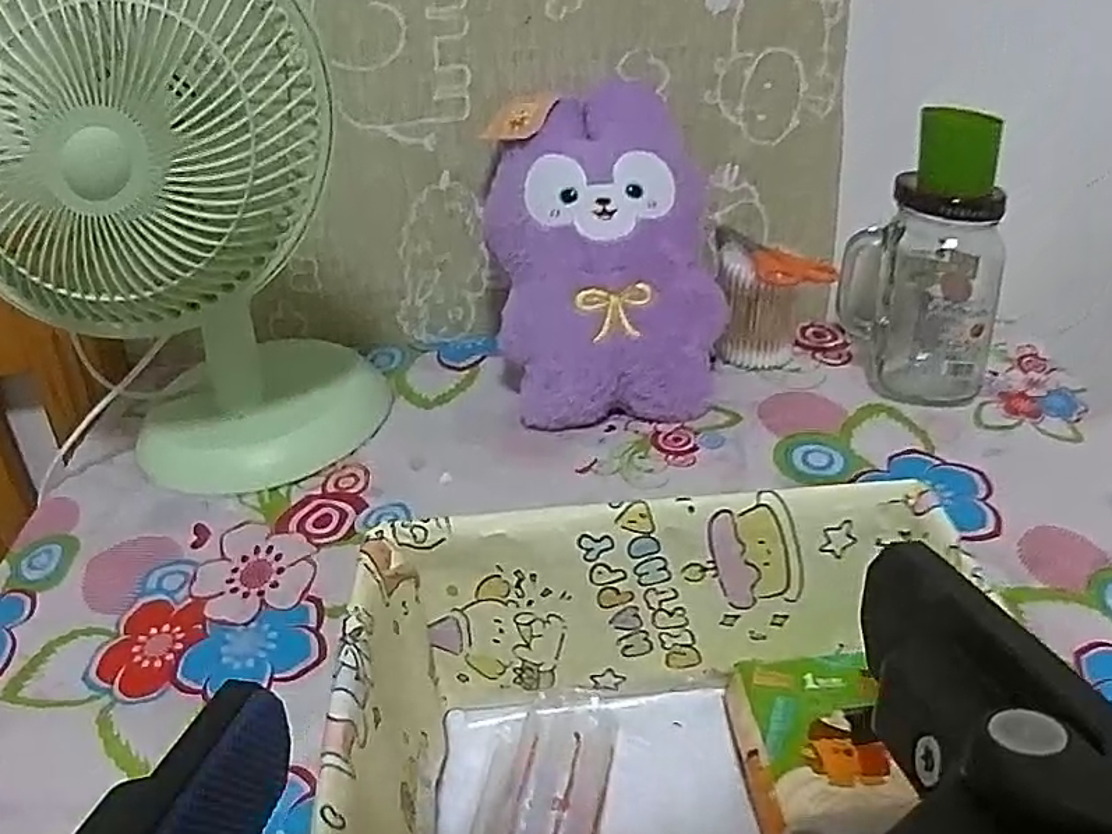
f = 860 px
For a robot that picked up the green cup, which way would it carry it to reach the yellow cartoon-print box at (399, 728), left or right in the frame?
left

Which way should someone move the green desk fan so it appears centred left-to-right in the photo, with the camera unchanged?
right

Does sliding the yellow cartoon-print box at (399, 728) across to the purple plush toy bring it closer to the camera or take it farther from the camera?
farther

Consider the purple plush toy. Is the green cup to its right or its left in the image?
right

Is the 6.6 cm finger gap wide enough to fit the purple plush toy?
no

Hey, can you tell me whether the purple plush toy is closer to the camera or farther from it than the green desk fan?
farther

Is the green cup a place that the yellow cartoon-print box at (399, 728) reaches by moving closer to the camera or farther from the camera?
farther

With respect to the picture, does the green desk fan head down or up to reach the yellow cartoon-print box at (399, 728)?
down

